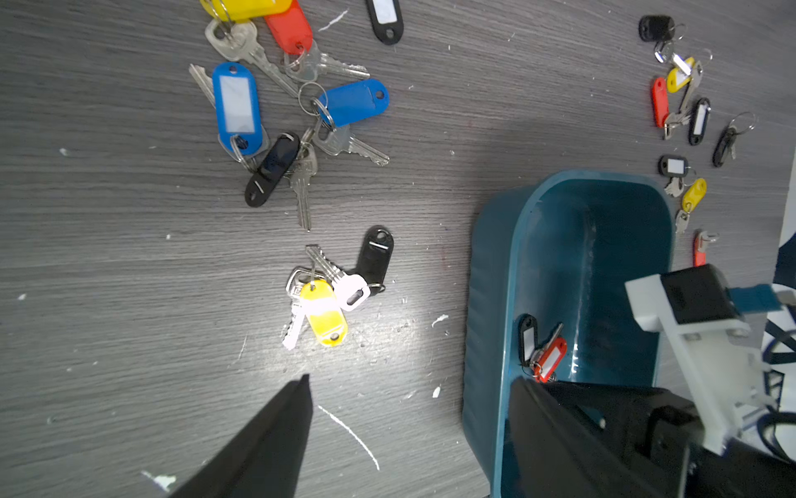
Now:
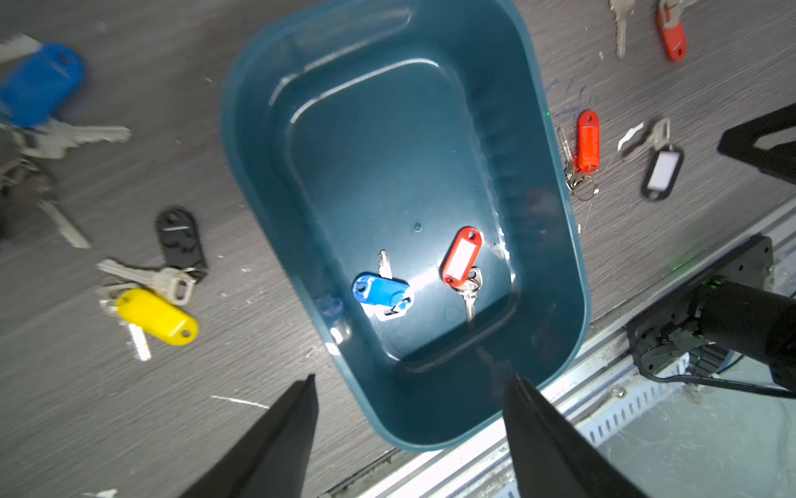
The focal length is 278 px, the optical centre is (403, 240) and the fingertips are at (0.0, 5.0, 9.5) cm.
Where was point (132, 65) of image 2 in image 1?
[413, 119]
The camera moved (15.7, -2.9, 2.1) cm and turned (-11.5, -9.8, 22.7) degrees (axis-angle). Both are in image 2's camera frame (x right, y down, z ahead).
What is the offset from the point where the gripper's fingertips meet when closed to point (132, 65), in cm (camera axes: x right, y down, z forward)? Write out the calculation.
In image 1: (413, 119)
Lens distortion: small
With the camera's turn undone = (413, 119) rotated by (11.5, 9.8, -22.7) degrees = (398, 42)
Shift in x = 398 - 132 = 266 px
Pixels from centre = 398 - 403 = -5 px
Depth = (focal length × move right - pixels from centre × move ahead) / shift = (278 × 15.7 - (-5) × 2.1) / 266 = (4364.6 - (-10.5)) / 266 = 4375.1 / 266 = 16.4 cm
Right of the camera ≈ -16.1 cm
Down from the camera ≈ -9.7 cm
Offset = (right, down, depth) - fingertips = (-16.1, -9.7, 16.4) - (0.0, 5.0, 9.5) = (-16.1, -14.7, 6.9) cm
Would the fingertips close on that exact spot? no
